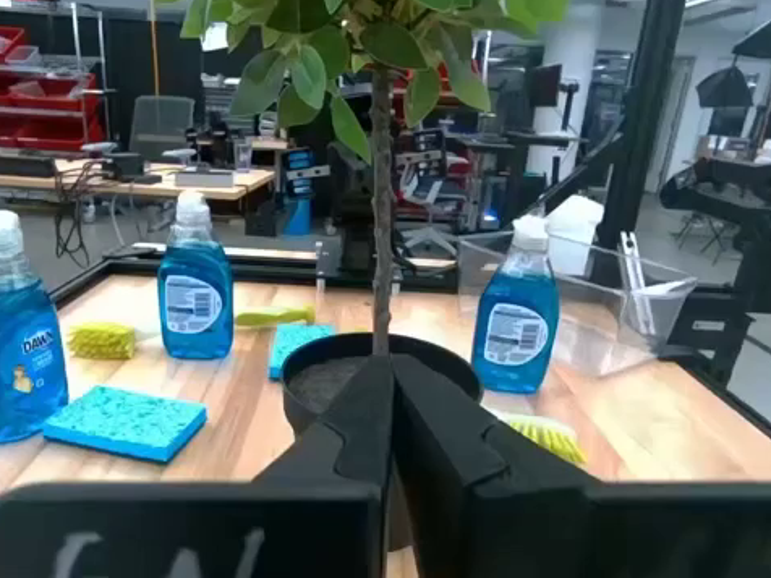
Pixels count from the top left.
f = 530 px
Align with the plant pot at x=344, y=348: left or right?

left

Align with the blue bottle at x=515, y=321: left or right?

right

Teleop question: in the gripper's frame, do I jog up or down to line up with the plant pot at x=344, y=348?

down

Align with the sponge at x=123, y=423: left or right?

left

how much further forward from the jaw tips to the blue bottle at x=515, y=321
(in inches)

~13.6 inches

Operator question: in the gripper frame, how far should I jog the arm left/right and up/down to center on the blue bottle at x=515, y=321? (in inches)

5.7 inches to the right, then 5.3 inches down

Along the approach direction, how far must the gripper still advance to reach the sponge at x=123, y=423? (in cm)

~23.9 centimetres

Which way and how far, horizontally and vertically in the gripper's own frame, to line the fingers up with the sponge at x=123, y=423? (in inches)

7.0 inches to the left, then 6.8 inches down

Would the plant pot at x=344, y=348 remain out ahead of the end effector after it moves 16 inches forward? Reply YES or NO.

NO

